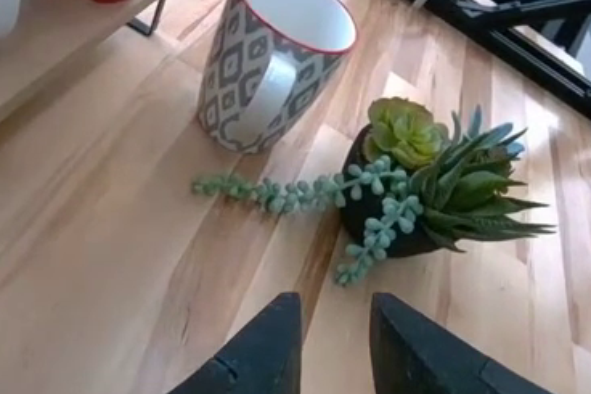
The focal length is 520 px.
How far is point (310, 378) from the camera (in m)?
0.298
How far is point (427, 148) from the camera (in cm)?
34.2
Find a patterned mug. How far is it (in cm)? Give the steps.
Position in the image: (265, 52)
Edge pixels: (215, 42), (328, 82)
Apparent size = √((328 − 215)² + (82 − 42)²) = 120 px
Real size ≈ 7.5 cm
Distance = focal length × real size ÷ apparent size = 520 × 7.5 ÷ 120 = 32.5 cm
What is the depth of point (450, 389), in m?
0.067
